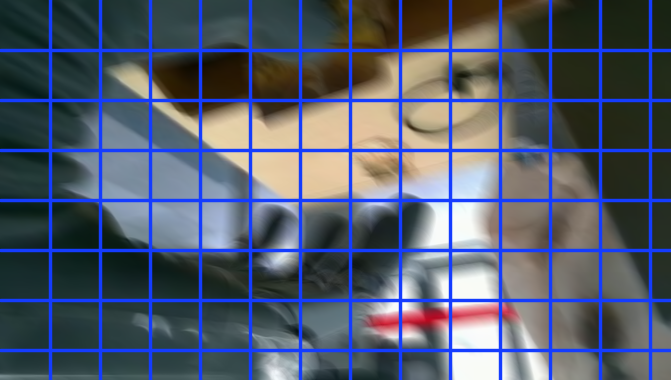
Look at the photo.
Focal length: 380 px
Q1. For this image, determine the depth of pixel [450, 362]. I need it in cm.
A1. 301.9 cm

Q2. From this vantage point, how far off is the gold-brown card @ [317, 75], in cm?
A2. 14.3 cm

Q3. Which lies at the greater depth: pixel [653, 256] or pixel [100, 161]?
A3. pixel [100, 161]

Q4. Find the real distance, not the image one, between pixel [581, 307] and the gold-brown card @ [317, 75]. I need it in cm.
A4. 63.8 cm

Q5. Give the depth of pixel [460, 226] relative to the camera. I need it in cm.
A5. 263.2 cm

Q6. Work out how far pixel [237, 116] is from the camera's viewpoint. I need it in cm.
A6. 38.6 cm

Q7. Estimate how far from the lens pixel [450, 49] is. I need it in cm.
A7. 31.5 cm

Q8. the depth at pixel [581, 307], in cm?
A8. 58.7 cm

